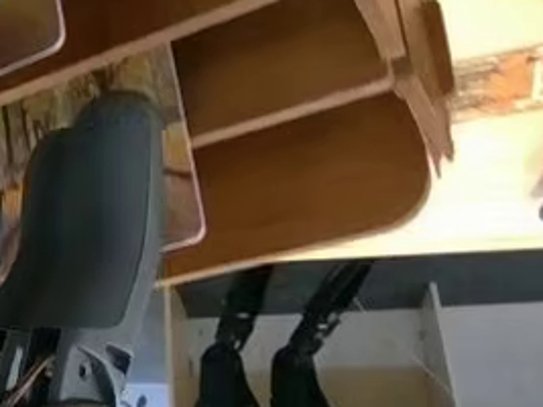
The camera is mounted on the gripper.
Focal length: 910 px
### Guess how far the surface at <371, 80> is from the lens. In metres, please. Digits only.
0.173

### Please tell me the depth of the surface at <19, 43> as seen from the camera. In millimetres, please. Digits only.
152

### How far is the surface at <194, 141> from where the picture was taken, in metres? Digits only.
0.186

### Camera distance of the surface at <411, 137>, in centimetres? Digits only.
19.3

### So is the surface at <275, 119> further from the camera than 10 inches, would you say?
Nope

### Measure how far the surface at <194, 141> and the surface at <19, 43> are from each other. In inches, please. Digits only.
1.8

